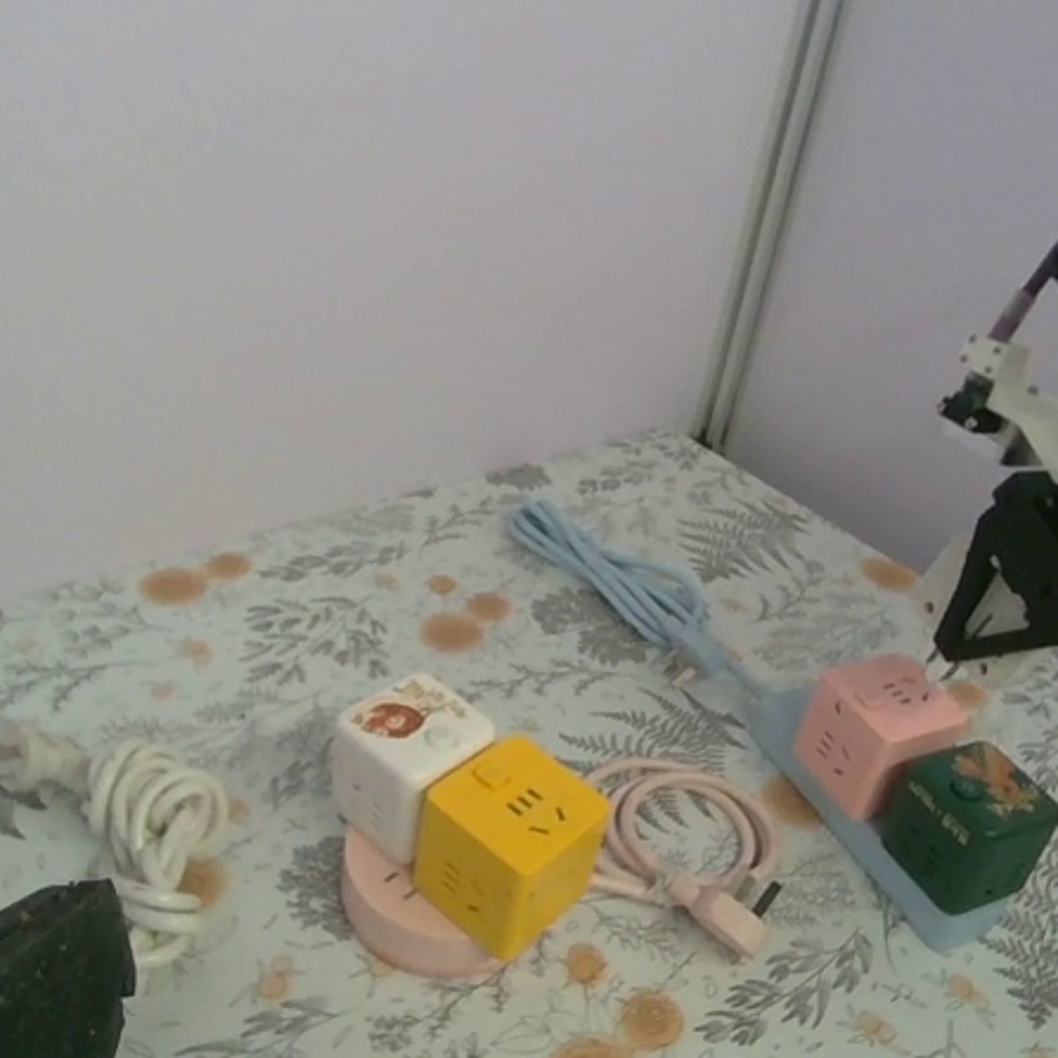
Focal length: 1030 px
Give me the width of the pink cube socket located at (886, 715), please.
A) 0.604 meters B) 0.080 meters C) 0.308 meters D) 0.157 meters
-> B) 0.080 meters
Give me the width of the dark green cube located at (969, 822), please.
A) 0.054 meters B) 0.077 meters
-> B) 0.077 meters
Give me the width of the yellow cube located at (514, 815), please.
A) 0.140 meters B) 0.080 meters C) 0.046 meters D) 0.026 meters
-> B) 0.080 meters
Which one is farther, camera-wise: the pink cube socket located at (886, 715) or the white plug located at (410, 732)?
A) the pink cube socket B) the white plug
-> A) the pink cube socket
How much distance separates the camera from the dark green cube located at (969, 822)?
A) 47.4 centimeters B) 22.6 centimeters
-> A) 47.4 centimeters
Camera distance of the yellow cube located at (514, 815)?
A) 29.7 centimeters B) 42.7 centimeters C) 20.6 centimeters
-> B) 42.7 centimeters
